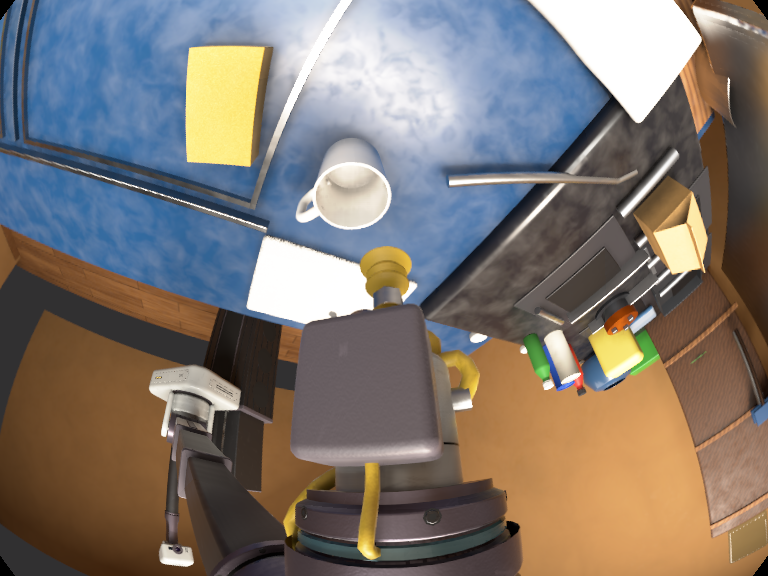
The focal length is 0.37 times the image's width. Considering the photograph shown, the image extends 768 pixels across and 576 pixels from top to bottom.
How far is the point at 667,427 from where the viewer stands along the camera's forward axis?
2.260ft

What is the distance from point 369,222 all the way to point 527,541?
1914 millimetres

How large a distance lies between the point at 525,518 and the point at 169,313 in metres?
2.920

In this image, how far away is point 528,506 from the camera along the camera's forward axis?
1142 millimetres

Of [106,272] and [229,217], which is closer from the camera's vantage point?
[229,217]

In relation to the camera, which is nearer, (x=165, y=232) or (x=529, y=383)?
(x=165, y=232)

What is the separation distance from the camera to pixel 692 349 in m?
0.543

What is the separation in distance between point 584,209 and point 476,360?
1.760 m

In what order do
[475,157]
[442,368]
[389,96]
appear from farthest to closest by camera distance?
[475,157] → [389,96] → [442,368]

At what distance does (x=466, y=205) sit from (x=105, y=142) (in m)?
0.523

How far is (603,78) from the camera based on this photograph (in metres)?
0.198

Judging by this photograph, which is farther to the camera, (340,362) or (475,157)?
(475,157)

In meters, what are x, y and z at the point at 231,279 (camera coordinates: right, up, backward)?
(-0.259, 0.014, -0.432)

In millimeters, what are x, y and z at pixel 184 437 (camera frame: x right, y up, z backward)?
(-380, -285, -390)

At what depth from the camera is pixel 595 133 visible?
0.858 ft

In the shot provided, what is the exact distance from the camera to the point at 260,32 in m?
0.179

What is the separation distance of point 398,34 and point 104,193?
45.8 cm

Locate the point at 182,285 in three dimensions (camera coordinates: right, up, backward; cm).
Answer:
(-37.0, 0.5, -42.7)

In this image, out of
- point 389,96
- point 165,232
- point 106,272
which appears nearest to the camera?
point 389,96

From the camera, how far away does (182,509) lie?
1.575 m

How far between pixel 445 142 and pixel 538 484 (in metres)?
1.751

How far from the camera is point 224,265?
1.335ft

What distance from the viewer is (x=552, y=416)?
1278mm
